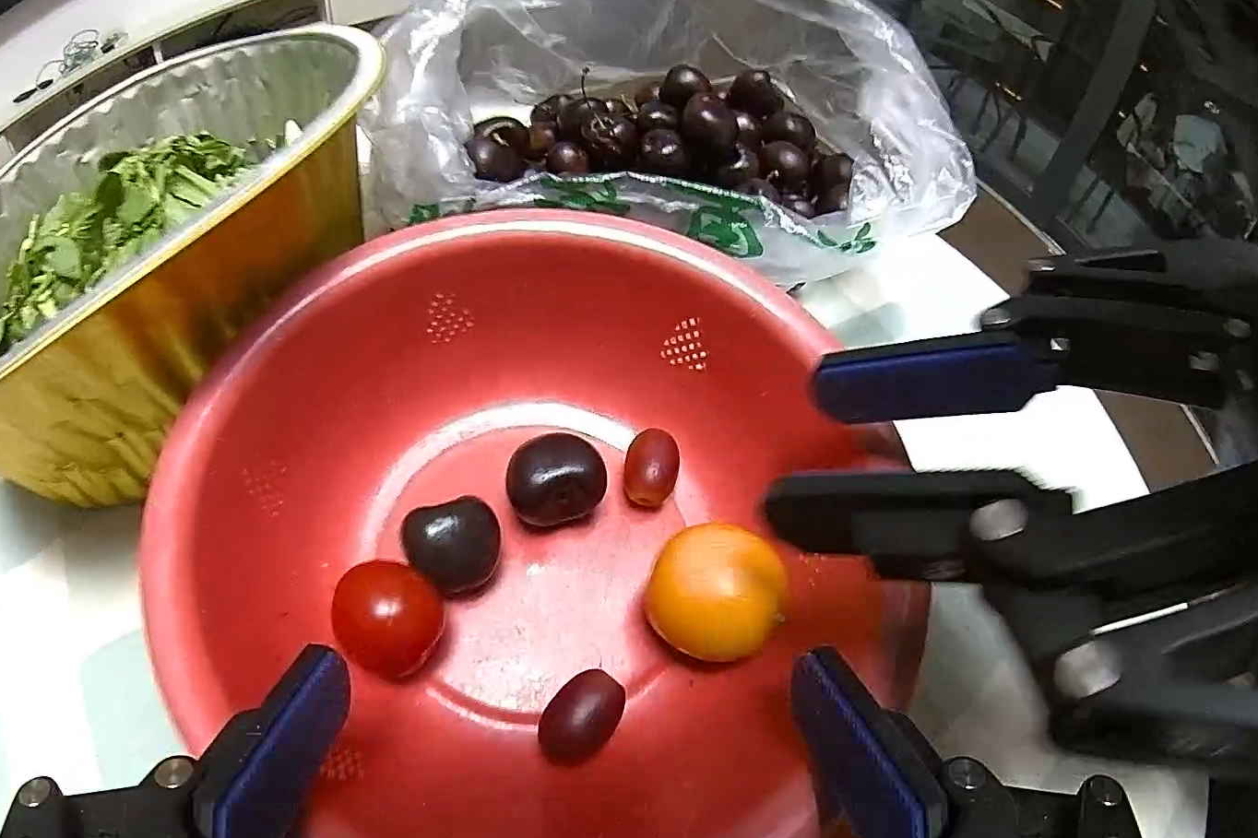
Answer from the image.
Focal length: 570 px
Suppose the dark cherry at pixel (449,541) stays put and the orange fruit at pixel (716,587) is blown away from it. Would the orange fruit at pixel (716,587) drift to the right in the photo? Yes.
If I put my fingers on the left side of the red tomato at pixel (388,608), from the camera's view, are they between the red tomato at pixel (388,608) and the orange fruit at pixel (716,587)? No.
